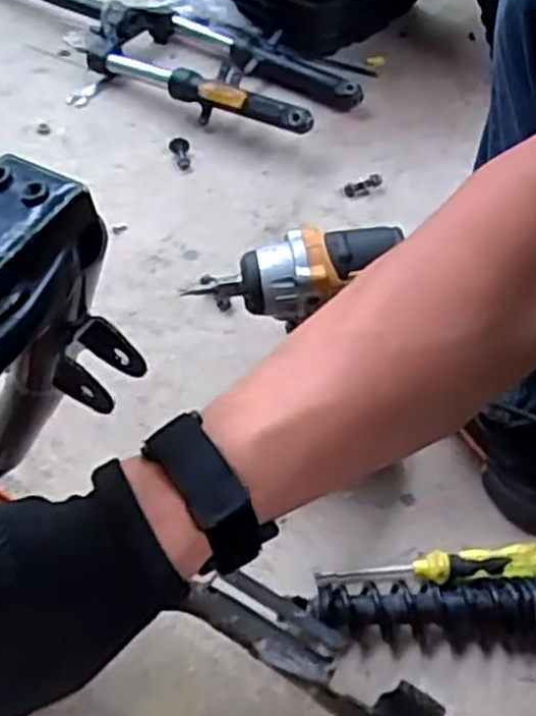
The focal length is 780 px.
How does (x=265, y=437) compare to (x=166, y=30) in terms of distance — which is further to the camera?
(x=166, y=30)

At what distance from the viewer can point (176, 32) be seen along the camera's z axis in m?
1.18

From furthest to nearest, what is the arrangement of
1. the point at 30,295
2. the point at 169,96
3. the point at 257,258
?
the point at 169,96
the point at 257,258
the point at 30,295

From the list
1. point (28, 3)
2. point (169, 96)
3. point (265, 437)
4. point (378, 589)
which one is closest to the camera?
point (265, 437)

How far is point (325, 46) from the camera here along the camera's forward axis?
1.12 metres

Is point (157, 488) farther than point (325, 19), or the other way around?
point (325, 19)

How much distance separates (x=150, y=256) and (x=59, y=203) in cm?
67.4

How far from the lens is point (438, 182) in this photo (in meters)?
0.98

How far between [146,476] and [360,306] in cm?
11.1

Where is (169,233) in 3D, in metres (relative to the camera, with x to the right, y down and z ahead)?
(-0.117, -0.154, 0.945)

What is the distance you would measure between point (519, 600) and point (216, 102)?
0.72 m

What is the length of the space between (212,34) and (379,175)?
0.42m

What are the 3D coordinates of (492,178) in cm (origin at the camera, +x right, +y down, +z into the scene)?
(10.0, -8.0, 33.5)

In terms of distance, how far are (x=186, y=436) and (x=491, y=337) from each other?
0.13 metres

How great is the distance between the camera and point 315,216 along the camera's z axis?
0.96 metres

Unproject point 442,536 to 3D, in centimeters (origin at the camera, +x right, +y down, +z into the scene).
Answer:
(15.6, 15.4, 70.1)

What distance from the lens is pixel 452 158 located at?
1.01m

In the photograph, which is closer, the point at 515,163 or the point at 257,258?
the point at 515,163

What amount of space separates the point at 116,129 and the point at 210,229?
0.811ft

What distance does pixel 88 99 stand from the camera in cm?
110.9

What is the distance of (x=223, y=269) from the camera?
35.81 inches

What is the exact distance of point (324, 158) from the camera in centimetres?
101.8

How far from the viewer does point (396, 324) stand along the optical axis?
0.32 metres
